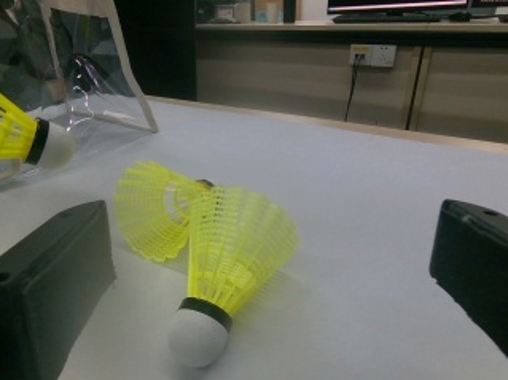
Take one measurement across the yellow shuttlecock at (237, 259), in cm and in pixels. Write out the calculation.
Real size ≈ 7.7 cm
Endpoints: (221, 354), (249, 192)
Size in pixels = √((249 − 221)² + (354 − 192)²) = 164 px
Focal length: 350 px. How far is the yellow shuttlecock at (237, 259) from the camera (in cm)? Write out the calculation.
Distance from the camera = focal length × real size ÷ size in pixels = 350 × 7.7 ÷ 164 = 16.4 cm
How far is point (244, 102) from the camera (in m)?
1.805
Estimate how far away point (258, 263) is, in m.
0.175
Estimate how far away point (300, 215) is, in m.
0.269
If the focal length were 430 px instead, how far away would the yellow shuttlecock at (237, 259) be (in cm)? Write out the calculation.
Distance from the camera = focal length × real size ÷ size in pixels = 430 × 7.7 ÷ 164 = 20.2 cm
